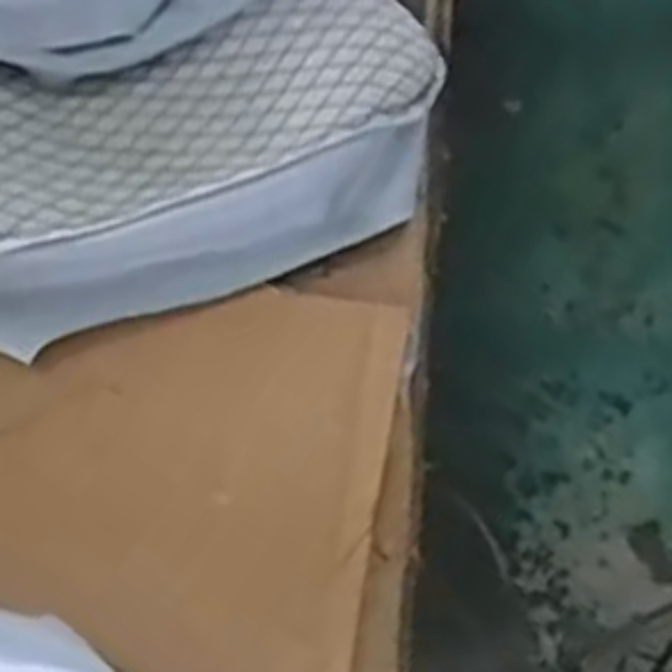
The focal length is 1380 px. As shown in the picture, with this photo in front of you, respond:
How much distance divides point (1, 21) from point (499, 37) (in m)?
1.023

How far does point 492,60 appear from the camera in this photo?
5.344 ft

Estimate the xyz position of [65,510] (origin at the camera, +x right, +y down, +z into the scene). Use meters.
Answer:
(-0.129, 0.083, 0.650)

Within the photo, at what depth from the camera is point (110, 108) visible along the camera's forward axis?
72.9 cm

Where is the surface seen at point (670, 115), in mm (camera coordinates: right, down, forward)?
(391, -257, 1628)

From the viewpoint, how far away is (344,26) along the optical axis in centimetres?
72.9

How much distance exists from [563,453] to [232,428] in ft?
2.734

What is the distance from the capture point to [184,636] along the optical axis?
634 millimetres

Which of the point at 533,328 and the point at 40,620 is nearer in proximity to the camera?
the point at 40,620

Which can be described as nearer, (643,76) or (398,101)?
(398,101)

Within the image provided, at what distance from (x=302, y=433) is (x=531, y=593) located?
0.760 metres

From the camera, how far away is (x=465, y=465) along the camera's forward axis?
143.3 centimetres

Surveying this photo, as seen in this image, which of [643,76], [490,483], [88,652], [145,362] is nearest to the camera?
[88,652]

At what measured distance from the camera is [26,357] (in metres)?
0.672

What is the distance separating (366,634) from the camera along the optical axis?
650mm

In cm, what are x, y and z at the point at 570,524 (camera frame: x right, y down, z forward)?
(24.2, 19.5, 141.7)

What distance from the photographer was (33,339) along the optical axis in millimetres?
672

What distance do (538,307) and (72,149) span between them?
2.870 feet

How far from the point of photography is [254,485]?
665mm

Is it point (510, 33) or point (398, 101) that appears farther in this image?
point (510, 33)

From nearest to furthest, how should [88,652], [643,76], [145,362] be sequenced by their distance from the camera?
[88,652] → [145,362] → [643,76]

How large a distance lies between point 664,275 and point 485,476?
12.14 inches

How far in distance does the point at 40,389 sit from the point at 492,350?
874 millimetres
